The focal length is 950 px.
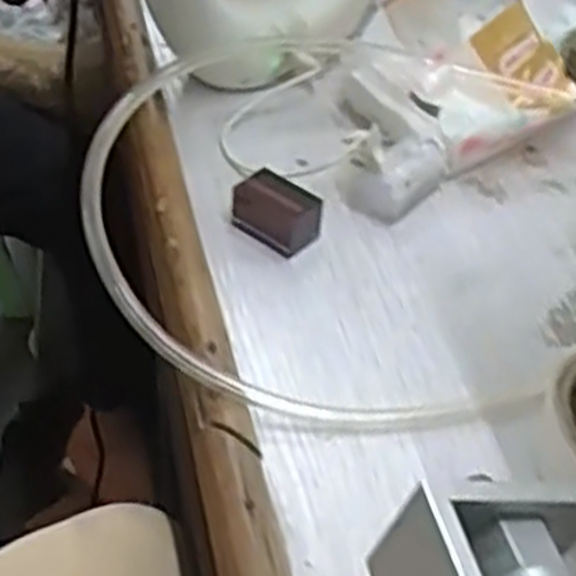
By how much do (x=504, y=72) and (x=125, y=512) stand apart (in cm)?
30.0

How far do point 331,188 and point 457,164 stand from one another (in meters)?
0.067

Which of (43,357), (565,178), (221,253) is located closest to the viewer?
(221,253)

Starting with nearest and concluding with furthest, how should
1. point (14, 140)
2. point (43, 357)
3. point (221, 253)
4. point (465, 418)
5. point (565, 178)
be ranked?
point (465, 418) < point (221, 253) < point (565, 178) < point (14, 140) < point (43, 357)

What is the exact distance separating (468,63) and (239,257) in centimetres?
17.4

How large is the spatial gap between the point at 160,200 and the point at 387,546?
241 mm

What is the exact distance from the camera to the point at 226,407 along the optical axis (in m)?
0.371

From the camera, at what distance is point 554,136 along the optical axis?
531mm

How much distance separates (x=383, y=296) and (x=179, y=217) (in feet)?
0.336

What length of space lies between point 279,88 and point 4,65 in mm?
450

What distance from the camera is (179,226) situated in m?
0.445

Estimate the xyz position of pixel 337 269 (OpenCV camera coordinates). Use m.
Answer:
(0.023, -0.009, 0.447)

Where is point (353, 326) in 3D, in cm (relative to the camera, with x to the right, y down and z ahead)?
(2.8, 1.7, 41.9)

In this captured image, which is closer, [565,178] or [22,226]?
[565,178]

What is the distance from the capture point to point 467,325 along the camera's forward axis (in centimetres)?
41.8

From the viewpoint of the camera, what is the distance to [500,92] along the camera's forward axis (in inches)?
19.74

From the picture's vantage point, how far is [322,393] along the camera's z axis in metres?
0.384

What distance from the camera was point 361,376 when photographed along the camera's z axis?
0.394 meters

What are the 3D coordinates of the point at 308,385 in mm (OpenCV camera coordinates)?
(8, 39, 391)

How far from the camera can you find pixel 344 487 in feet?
1.180

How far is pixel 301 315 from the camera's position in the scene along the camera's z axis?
0.426 meters

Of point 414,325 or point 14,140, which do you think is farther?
point 14,140

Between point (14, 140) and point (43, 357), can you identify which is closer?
point (14, 140)
